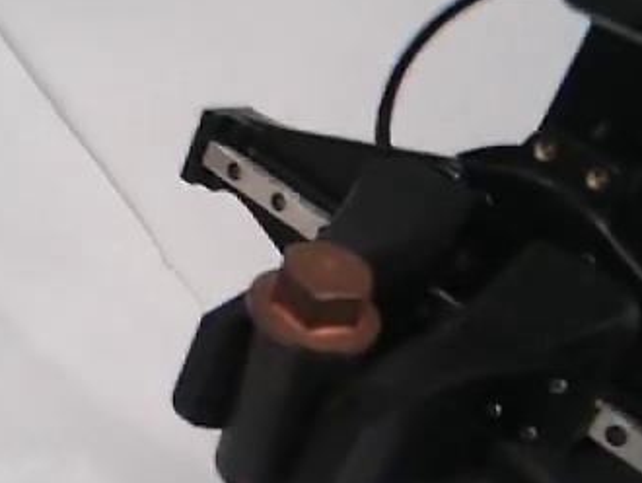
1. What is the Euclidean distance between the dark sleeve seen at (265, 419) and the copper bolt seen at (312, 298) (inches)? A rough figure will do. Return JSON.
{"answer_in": 1}
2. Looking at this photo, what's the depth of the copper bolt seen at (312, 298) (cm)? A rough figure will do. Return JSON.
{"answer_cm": 15}
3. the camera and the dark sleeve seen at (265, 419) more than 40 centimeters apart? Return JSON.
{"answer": false}
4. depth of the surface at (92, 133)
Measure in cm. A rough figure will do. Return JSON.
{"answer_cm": 76}
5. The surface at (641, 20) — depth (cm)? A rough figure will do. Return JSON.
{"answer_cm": 20}
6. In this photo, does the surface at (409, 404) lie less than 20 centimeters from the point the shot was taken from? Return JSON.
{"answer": true}
